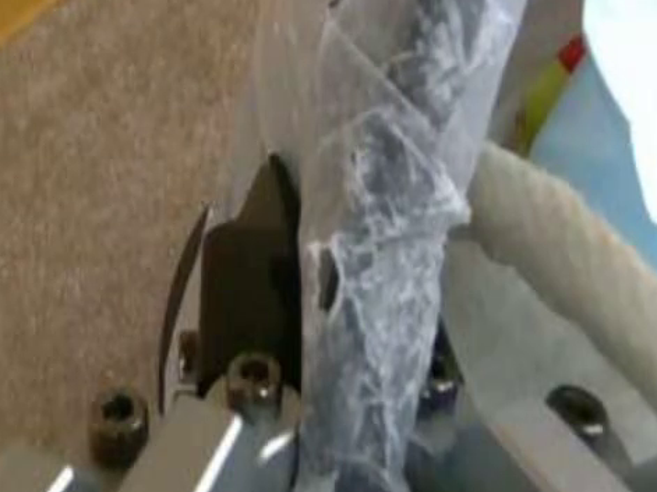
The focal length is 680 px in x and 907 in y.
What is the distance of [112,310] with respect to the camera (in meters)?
0.360

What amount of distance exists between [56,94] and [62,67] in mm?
14

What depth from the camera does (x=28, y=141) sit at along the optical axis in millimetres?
374

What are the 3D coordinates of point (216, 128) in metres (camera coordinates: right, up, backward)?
(-0.065, 0.052, -0.394)

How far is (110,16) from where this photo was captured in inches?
15.85

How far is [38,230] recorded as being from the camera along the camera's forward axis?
1.190 ft

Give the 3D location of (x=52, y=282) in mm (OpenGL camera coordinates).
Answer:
(-151, -15, -357)

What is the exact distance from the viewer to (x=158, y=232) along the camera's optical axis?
0.375 meters

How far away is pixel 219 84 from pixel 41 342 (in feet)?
0.499

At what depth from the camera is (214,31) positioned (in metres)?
0.411

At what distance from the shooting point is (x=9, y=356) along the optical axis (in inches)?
13.53

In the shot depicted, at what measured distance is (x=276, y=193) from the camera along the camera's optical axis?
130 millimetres

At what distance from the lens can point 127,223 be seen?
0.373m

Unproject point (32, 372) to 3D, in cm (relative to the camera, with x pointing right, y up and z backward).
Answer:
(-15.6, -5.1, -34.4)
